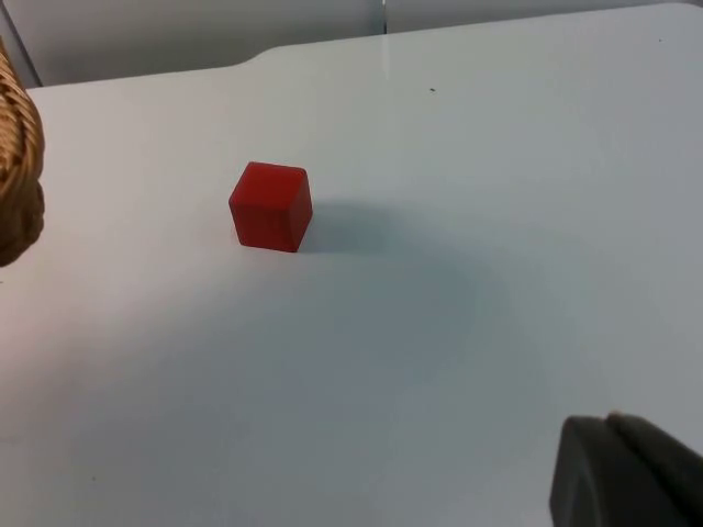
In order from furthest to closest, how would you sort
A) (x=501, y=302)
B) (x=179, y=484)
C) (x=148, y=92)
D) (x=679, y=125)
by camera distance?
(x=148, y=92)
(x=679, y=125)
(x=501, y=302)
(x=179, y=484)

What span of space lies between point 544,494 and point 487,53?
48.1cm

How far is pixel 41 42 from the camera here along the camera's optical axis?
0.75 m

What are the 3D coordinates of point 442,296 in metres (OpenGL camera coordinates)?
(0.068, -0.011, -0.497)

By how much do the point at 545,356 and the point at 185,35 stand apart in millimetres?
551

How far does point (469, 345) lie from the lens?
0.47 metres

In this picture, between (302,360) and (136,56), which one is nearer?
(302,360)

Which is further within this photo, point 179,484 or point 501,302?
point 501,302

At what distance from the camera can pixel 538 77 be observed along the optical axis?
671mm

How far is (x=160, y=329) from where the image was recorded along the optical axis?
1.621ft

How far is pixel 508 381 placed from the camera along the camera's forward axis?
1.464 ft

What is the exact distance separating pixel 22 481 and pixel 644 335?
1.371 feet

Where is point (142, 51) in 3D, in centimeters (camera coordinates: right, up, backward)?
(-23.8, 26.5, -77.2)

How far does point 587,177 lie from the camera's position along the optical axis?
57.2 cm

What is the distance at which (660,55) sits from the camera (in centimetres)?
68.2

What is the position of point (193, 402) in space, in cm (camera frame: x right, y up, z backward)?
(-10.5, -8.1, -45.1)

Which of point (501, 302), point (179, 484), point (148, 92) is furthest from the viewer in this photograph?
point (148, 92)

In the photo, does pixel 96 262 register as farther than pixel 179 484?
Yes

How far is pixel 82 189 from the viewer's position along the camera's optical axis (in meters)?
0.60

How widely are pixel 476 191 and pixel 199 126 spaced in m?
0.28

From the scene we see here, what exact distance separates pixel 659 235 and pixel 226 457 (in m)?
0.36

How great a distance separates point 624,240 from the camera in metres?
0.52

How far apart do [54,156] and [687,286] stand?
21.90 inches
